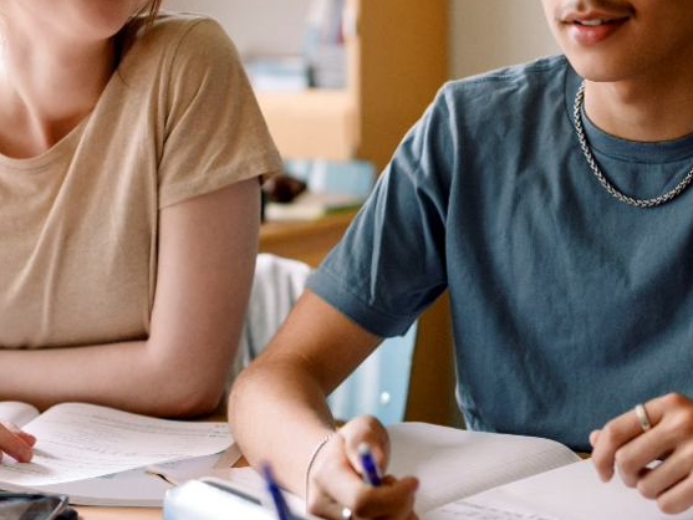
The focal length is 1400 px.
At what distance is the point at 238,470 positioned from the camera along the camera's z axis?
4.37 feet

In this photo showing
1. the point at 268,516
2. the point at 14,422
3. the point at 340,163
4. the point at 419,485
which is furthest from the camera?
the point at 340,163

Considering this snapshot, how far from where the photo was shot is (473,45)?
11.8 feet

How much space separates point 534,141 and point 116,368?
55 cm

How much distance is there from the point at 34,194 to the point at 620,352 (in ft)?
2.51

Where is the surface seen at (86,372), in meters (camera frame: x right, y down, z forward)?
(-0.30, 0.13, 1.66)

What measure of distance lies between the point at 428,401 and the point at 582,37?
6.92ft

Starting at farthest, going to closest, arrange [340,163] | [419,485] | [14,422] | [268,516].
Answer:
[340,163]
[14,422]
[419,485]
[268,516]

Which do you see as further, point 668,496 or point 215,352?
point 215,352

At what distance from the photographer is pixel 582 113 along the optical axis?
1614 millimetres

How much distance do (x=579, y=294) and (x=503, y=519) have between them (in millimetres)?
471

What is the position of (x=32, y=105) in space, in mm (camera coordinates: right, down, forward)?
(-400, -200, 1844)

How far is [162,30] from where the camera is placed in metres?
1.86

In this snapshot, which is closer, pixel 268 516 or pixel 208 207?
pixel 268 516

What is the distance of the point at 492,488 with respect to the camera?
1.22 m

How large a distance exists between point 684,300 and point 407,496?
560mm

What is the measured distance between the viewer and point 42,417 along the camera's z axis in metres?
1.54

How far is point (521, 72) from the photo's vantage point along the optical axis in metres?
1.69

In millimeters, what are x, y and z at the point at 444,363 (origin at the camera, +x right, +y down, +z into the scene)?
(253, 266, 3598)

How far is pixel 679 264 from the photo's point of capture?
151cm

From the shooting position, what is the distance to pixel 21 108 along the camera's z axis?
1861 millimetres

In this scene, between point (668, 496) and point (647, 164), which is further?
point (647, 164)

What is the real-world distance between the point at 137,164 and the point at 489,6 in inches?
78.7
